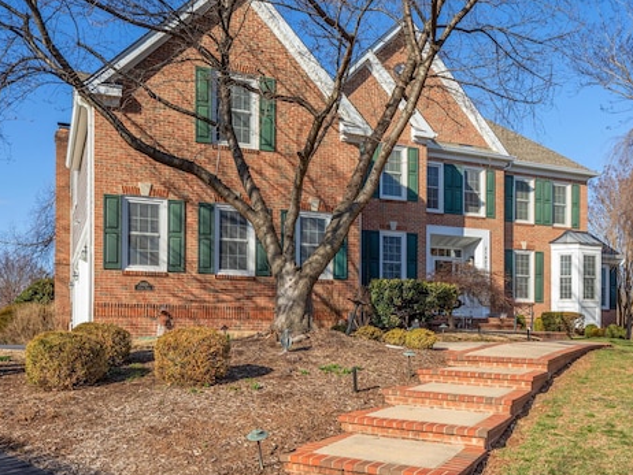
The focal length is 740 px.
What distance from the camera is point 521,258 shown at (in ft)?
82.6

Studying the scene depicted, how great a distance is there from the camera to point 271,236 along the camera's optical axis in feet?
41.2

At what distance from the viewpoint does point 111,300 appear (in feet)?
51.6

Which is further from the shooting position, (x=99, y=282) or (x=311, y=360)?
(x=99, y=282)

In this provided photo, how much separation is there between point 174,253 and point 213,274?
3.29 feet

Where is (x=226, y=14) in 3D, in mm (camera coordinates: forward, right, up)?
(12206, -1488, 3707)

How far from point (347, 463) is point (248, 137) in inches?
460

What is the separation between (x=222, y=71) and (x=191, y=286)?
6.13 m

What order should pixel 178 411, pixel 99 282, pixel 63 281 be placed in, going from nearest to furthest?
1. pixel 178 411
2. pixel 99 282
3. pixel 63 281

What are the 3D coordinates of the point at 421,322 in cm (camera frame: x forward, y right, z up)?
(1860, 264, -213)

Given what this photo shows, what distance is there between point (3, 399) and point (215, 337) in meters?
2.75

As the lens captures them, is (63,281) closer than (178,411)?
No

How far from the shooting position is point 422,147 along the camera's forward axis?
22.0 metres

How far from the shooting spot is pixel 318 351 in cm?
1119

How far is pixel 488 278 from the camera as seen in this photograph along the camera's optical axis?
21.8 metres

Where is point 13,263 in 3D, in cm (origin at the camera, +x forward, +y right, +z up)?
(4220, -1695, -143)

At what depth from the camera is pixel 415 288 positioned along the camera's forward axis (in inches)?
721

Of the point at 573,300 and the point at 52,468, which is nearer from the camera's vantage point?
the point at 52,468

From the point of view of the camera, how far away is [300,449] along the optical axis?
23.8ft

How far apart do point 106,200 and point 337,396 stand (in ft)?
28.2

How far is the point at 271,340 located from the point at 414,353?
2458 millimetres

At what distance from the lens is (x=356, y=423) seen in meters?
8.04

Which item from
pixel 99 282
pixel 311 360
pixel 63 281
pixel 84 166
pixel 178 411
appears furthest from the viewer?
pixel 63 281
